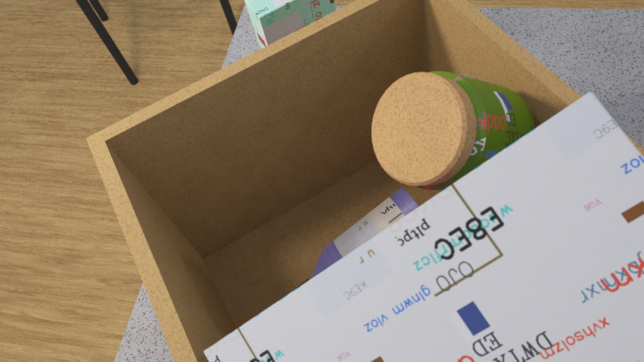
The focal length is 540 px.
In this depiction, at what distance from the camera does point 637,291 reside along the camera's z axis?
0.20 m

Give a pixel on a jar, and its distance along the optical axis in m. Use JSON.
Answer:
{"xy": [444, 126], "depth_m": 0.313}

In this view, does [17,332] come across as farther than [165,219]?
Yes

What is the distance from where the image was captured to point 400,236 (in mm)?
232

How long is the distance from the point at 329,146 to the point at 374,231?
0.10 meters

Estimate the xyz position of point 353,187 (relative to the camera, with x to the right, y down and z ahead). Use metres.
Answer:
(0.035, 0.008, 0.592)

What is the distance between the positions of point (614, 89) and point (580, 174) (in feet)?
1.57

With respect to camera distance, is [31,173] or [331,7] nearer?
[331,7]

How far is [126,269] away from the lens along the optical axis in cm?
142.3

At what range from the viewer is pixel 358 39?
17.59 inches

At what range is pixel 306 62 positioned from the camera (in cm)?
43.6

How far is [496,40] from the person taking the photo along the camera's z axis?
386mm

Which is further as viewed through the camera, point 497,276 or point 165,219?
point 165,219

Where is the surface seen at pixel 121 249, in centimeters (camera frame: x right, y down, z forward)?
(-54.7, 18.7, 145.8)

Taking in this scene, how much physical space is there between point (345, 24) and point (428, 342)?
0.28 meters

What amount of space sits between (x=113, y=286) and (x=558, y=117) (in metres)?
1.39

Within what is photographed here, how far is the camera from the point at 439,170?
0.32 m

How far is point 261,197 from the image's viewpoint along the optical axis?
0.54 m
